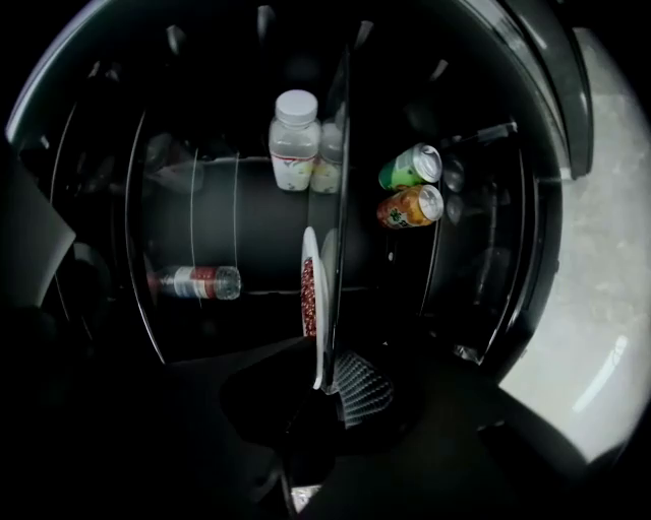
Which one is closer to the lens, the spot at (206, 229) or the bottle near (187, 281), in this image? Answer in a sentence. Of the spot at (206, 229) and the bottle near (187, 281), the shallower in depth is the bottle near (187, 281).
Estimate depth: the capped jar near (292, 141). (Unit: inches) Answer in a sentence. The capped jar near (292, 141) has a depth from the camera of 5.4 in.
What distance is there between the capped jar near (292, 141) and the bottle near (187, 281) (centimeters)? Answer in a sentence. The real-world distance between the capped jar near (292, 141) and the bottle near (187, 281) is approximately 28.4 cm.
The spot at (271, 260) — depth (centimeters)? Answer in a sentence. Looking through the camera, the spot at (271, 260) is about 29.2 cm away.
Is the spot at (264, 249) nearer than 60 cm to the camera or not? Yep
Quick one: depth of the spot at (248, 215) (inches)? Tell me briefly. The depth of the spot at (248, 215) is 10.6 in.
